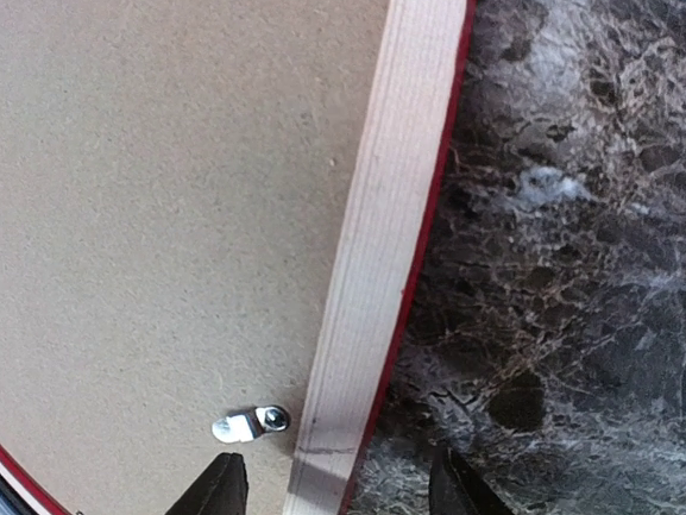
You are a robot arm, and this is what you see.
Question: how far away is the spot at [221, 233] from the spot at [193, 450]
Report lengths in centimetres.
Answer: 7.2 centimetres

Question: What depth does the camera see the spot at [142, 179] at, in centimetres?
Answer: 10.8 centimetres

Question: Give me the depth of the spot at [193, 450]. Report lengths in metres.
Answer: 0.116 metres

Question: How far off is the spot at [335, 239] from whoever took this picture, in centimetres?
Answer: 9.5 centimetres

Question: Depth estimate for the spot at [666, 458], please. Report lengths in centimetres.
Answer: 8.1 centimetres

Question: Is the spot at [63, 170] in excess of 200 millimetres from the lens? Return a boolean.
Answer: False

